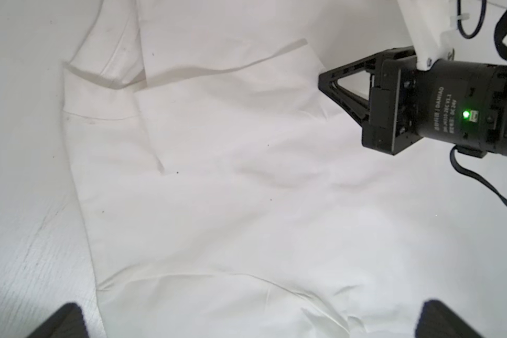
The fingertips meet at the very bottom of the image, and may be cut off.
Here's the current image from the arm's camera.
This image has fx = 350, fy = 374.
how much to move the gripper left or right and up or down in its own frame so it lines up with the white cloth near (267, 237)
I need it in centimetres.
Shift 1.5 centimetres right and 15.8 centimetres down.
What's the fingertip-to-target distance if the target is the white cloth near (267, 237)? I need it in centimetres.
The white cloth is 25.0 centimetres away.
